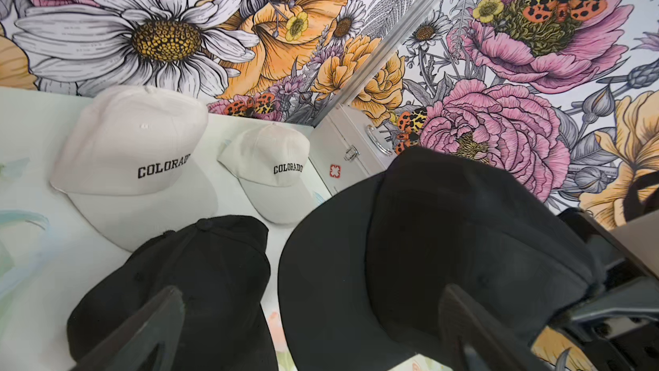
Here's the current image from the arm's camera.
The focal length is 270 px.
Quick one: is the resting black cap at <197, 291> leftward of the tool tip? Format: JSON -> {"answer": true}
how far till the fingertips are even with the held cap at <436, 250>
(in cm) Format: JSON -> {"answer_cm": 7.4}
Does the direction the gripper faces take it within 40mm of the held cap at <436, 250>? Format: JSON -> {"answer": false}
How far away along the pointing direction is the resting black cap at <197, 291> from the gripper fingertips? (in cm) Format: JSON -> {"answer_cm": 10.5}
